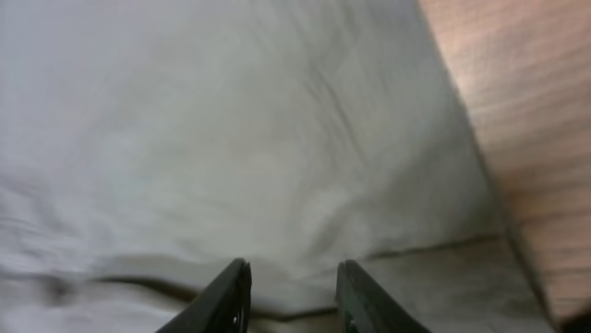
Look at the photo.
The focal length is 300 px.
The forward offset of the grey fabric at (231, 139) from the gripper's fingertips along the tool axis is 10 centimeters.
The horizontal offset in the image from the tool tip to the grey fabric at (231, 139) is 4 centimeters left.
